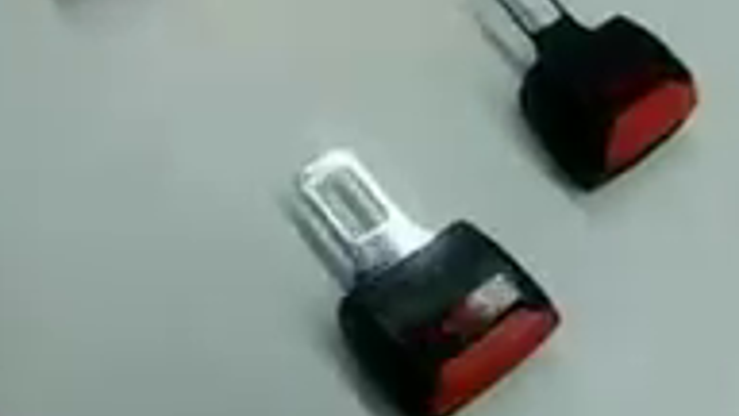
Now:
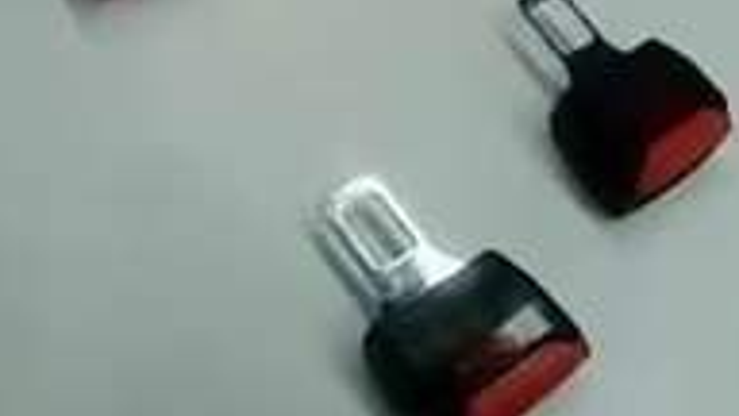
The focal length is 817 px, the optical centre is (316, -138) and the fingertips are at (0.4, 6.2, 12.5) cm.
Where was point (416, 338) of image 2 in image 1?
[389, 307]
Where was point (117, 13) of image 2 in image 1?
out of view
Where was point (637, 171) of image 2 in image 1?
[605, 143]
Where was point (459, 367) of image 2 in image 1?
[433, 336]
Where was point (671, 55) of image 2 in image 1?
[637, 31]
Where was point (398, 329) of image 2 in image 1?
[372, 299]
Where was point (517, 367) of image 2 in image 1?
[489, 335]
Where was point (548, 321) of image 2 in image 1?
[518, 290]
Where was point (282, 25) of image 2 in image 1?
[256, 7]
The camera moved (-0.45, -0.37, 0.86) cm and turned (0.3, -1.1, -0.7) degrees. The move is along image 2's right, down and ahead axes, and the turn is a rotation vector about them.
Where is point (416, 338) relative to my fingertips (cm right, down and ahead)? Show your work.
In image 1: (389, 307)
Lens distortion: too large to triangulate
Depth by eye ≈ 19.4 cm
Right of the camera ≈ 2.7 cm
Down from the camera ≈ 12.9 cm
From the fingertips = (right, down, depth) - fingertips = (2.7, 12.9, 19.4) - (0.4, 6.2, 12.5) = (2.3, 6.7, 6.9) cm
Between the fingers? no
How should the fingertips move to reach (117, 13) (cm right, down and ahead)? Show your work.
In image 1: out of view, so can't triangulate
Depth by eye ≈ 29.6 cm
Right of the camera ≈ -7.5 cm
Down from the camera ≈ 5.7 cm
From the fingertips = (right, down, depth) - fingertips = (-7.5, 5.7, 29.6) - (0.4, 6.2, 12.5) = (-7.9, -0.5, 17.1) cm
Between the fingers? no
